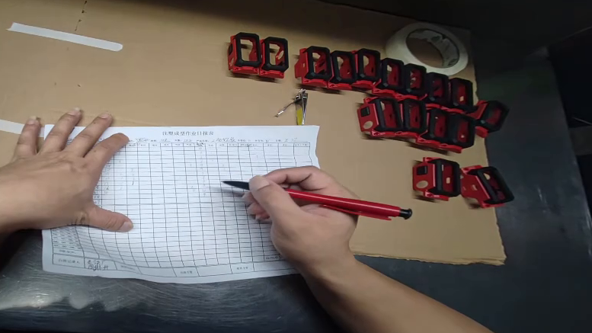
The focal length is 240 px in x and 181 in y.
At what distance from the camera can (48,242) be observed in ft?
0.351

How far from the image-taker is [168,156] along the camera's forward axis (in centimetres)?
23.2

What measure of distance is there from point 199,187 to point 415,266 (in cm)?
27.5

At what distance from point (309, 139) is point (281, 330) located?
26.6cm

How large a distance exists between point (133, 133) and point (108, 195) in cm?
9.1

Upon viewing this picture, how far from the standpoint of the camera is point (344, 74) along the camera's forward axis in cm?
38.8

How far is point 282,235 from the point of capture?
207 mm

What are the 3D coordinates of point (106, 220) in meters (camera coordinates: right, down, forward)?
(-0.142, 0.060, 0.159)

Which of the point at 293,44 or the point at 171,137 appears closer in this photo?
the point at 171,137

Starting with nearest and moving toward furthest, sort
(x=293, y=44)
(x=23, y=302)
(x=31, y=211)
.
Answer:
(x=31, y=211), (x=23, y=302), (x=293, y=44)

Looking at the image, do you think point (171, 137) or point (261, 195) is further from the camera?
point (171, 137)

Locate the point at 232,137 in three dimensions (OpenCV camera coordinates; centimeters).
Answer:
(-6.1, -4.5, 27.9)

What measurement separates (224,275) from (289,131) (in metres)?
0.218

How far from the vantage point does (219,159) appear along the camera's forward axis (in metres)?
0.266

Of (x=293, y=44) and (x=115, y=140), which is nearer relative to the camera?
(x=115, y=140)

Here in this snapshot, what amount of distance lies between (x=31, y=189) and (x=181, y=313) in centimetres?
20.4

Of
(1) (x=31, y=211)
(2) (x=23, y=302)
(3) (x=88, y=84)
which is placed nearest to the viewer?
(1) (x=31, y=211)

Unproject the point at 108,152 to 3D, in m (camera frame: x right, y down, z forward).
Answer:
(-0.151, -0.021, 0.174)

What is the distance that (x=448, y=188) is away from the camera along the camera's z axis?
1.339 feet

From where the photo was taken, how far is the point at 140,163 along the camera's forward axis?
8.37 inches

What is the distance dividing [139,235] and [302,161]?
0.696ft

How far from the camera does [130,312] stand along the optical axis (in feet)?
0.563

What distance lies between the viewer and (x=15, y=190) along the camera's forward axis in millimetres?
89
